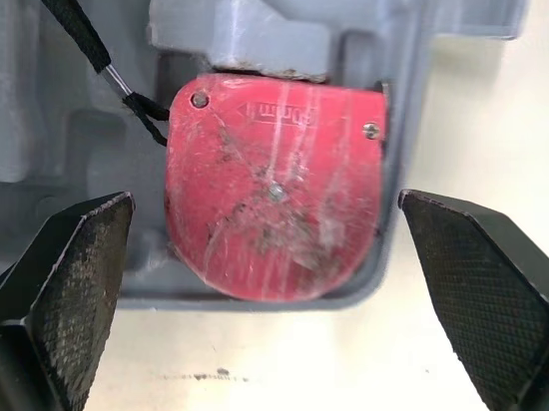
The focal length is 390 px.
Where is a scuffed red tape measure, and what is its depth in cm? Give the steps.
Location: (273, 183)
Edge pixels: (264, 300), (281, 80)
Apparent size = √((281 - 264)² + (300 - 80)²) = 221 px
True size ≈ 5.3 cm
Depth = focal length · true size / apparent size = 390 · 5.3 / 221 = 9.4 cm
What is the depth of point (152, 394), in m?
0.133
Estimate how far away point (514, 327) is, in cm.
6.2
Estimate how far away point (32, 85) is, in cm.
9.6
